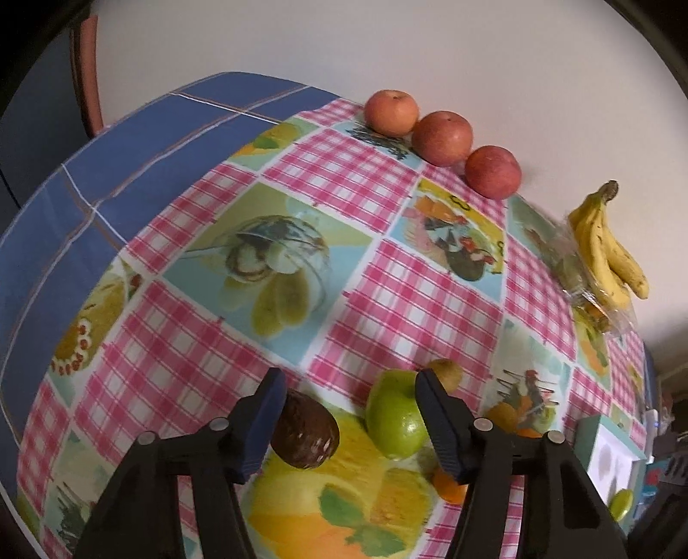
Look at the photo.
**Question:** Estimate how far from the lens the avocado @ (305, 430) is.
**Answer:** Approx. 9.9cm.

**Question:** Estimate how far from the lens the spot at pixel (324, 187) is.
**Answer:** Approx. 21.4cm.

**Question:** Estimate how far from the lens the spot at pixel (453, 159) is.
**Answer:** Approx. 26.9cm.

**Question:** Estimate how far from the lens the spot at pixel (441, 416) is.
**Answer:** Approx. 8.0cm.

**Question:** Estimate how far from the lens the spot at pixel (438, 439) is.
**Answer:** Approx. 7.8cm.

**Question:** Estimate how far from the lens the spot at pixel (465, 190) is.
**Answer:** Approx. 28.2cm.

